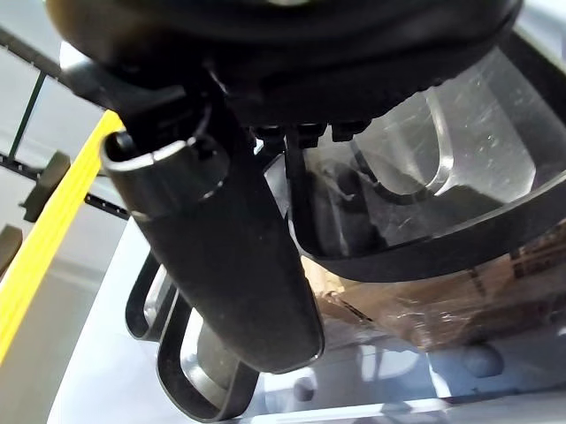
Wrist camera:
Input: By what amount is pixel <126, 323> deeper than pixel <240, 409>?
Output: The extra depth of pixel <126, 323> over pixel <240, 409> is 18.0 centimetres.
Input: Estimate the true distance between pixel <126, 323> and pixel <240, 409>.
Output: The estimated distance from pixel <240, 409> to pixel <126, 323> is 27.2 centimetres.
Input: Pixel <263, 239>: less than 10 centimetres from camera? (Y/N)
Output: Y
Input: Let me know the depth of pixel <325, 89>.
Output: Pixel <325, 89> lies at roughly 6.0 centimetres from the camera.
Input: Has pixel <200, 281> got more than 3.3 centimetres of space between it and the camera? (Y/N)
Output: Y
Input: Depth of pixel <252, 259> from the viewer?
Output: Looking through the camera, pixel <252, 259> is about 7.5 centimetres away.
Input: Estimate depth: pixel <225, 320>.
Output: From the viewpoint of this photo, pixel <225, 320> is 8.5 centimetres away.
